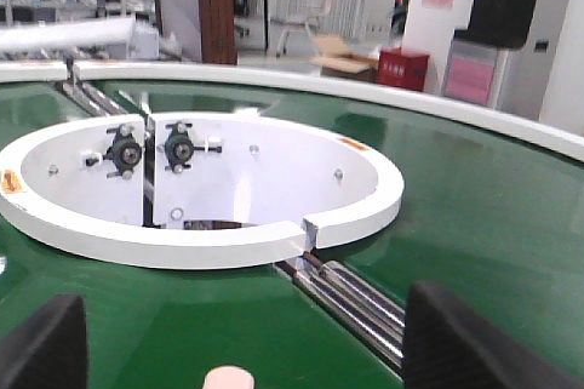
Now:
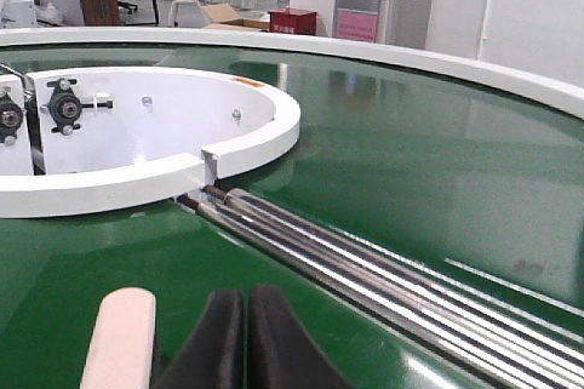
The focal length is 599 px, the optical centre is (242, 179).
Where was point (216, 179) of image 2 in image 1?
[313, 248]
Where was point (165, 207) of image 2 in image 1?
[264, 271]
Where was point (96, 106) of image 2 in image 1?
[207, 149]
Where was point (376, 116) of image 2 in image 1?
[479, 194]
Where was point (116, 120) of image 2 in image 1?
[224, 164]
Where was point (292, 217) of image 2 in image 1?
[385, 300]
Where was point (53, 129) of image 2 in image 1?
[166, 167]
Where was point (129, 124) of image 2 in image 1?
[234, 168]
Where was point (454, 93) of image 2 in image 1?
[566, 176]
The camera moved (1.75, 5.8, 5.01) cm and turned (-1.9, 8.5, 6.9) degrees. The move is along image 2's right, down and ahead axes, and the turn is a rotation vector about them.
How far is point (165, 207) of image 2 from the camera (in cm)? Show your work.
In image 1: (264, 271)
Lens distortion: small
Corrected for the turn = (264, 271) rotated by (1.9, -8.5, -6.9) degrees = (185, 253)
Shift in y = 253 - 207 = 46 px
Pixels from centre = 253 - 179 = 74 px
Depth = (focal length × move down - pixels from centre × move ahead) / shift = (599 × 5.8 - 74 × 5.01) / 46 = (3474.2 - 370.74) / 46 = 3103.46 / 46 = 67.5 cm
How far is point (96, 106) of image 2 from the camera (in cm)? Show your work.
In image 1: (207, 149)
Lens distortion: small
Corrected for the turn = (207, 149) rotated by (1.9, -8.5, -6.9) degrees = (112, 138)
Shift in y = 138 - 106 = 32 px
Pixels from centre = 138 - 179 = -41 px
Depth = (focal length × move down - pixels from centre × move ahead) / shift = (599 × 5.8 - (-41) × 5.01) / 32 = (3474.2 - (-205.41)) / 32 = 3679.61 / 32 = 115.0 cm
